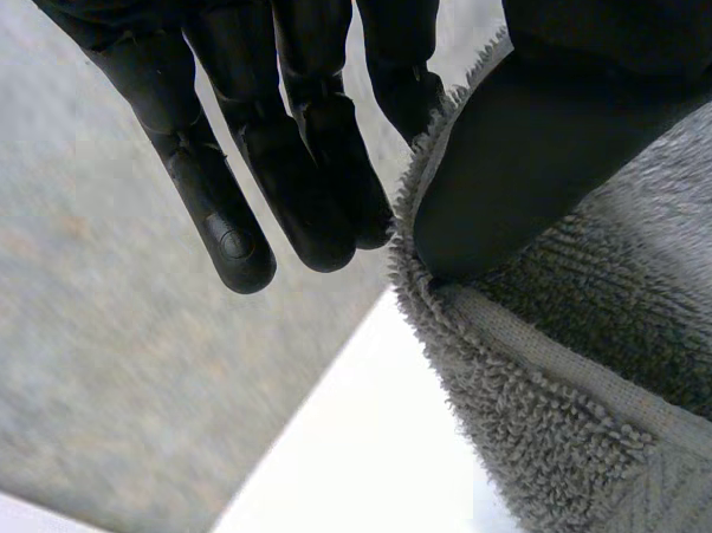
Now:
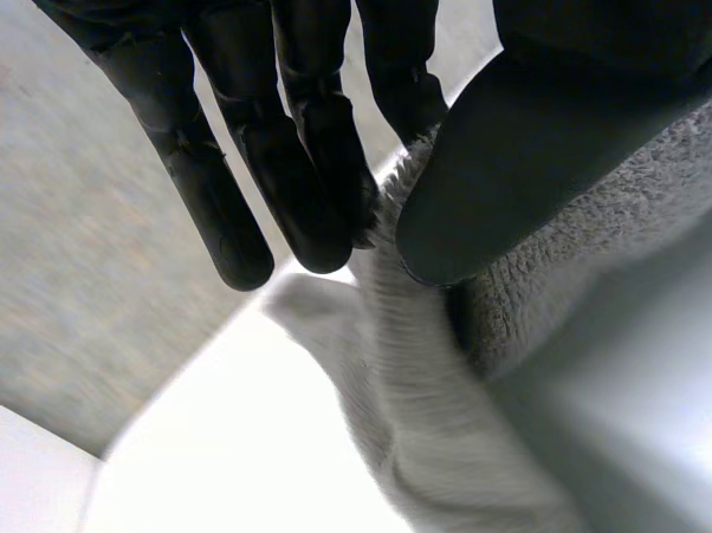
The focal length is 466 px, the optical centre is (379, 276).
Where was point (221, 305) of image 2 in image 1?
[288, 399]
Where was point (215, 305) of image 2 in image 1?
[282, 399]
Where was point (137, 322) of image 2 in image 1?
[214, 427]
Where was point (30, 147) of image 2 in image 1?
[105, 286]
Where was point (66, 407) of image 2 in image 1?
[157, 518]
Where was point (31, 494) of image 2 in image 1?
out of view
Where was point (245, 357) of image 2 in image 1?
[331, 457]
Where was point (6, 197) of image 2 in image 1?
[88, 336]
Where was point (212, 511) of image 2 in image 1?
out of view
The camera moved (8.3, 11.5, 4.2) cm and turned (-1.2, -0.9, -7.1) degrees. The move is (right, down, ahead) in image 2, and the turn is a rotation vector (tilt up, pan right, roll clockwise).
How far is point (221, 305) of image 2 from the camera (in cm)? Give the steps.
Same point in image 1: (288, 399)
Lens distortion: small
Without the rotation = (288, 399) rotated by (1.2, 0.9, 7.1) degrees = (282, 377)
Disparity in y = 377 - 305 = 72 px
Pixels from centre = 377 - 276 = 101 px
Depth = (focal length * move down - pixels from centre * move ahead) / disparity = (466 * 11.5 - 101 * 4.2) / 72 = (5359 - 424.2) / 72 = 4934.8 / 72 = 68.5 cm
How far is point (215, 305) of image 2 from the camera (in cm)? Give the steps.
Same point in image 1: (282, 399)
Lens distortion: small
Without the rotation = (282, 399) rotated by (1.2, 0.9, 7.1) degrees = (276, 376)
Disparity in y = 376 - 305 = 71 px
Pixels from centre = 376 - 276 = 100 px
Depth = (focal length * move down - pixels from centre * move ahead) / disparity = (466 * 11.5 - 100 * 4.2) / 71 = (5359 - 420) / 71 = 4939 / 71 = 69.6 cm
